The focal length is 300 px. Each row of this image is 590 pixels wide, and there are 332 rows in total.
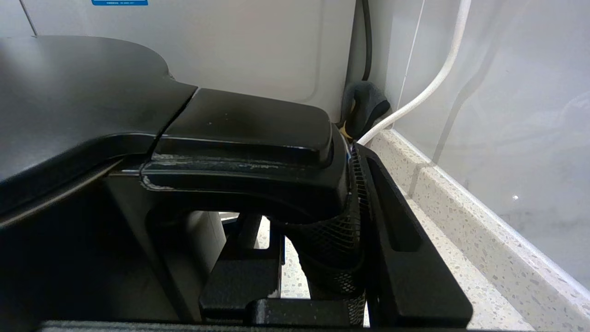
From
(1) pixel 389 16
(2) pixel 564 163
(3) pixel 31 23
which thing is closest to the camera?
(2) pixel 564 163

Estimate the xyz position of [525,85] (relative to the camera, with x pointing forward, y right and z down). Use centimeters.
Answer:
(21.5, 16.5, -6.0)

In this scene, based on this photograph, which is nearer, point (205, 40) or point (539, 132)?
point (539, 132)

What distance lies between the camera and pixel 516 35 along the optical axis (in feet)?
0.708

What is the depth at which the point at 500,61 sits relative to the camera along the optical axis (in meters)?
0.229

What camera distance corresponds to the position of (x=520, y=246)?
23.2 centimetres

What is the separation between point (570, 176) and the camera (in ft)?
0.647

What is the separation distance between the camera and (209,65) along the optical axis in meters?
0.316

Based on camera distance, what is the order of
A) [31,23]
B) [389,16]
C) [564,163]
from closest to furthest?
[564,163] < [31,23] < [389,16]

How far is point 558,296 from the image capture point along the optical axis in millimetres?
205

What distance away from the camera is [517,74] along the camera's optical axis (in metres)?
0.218

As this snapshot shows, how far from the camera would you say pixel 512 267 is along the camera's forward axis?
233mm

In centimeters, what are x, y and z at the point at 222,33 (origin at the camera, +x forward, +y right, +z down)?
(30.1, -7.6, -13.7)

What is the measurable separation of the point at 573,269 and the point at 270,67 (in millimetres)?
316

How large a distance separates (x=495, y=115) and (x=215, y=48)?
0.265 meters

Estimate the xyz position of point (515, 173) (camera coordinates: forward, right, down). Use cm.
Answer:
(23.2, 16.9, 0.3)

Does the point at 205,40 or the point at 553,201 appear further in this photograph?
the point at 205,40

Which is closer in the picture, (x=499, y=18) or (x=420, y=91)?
(x=499, y=18)

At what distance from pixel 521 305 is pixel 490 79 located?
0.581 ft

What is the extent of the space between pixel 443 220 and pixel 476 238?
0.036m

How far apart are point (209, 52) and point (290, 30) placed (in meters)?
0.089

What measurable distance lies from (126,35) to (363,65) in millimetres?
264

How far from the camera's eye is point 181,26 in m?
0.285
